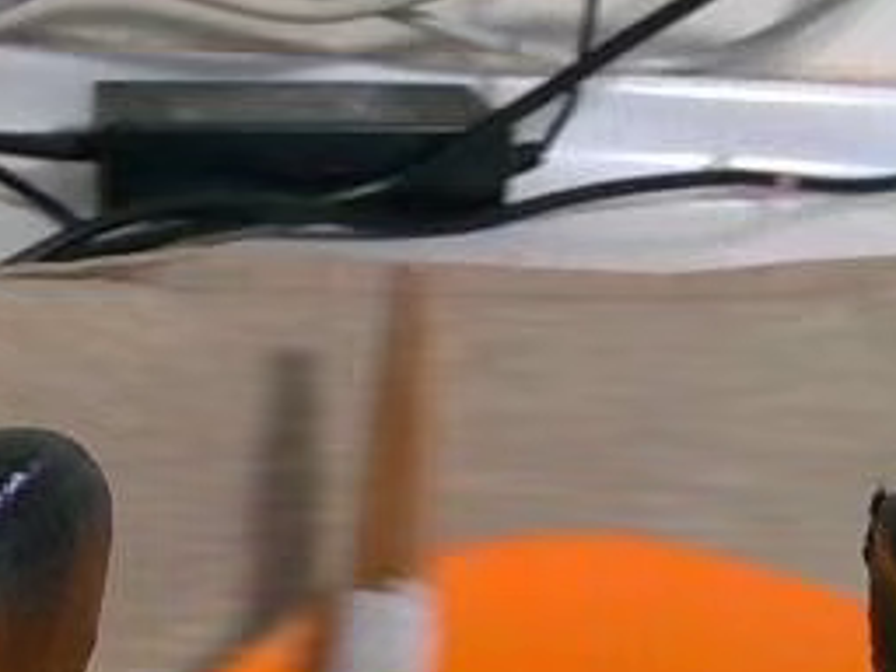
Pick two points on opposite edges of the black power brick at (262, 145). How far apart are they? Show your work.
True size ≈ 14.1 cm
Edges: (82, 141), (516, 152)
Size in the image = √((516 − 82)² + (152 − 141)²) = 434 px
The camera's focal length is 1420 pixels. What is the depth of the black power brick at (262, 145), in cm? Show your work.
Distance from the camera = focal length × true size ÷ size in the image = 1420 × 14.1 ÷ 434 = 46.1 cm
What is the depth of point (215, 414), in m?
0.318
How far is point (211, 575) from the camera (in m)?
0.260
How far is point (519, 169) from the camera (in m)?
0.481
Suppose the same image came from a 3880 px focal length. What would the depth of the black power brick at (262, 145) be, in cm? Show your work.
Distance from the camera = focal length × true size ÷ size in the image = 3880 × 14.1 ÷ 434 = 126.1 cm
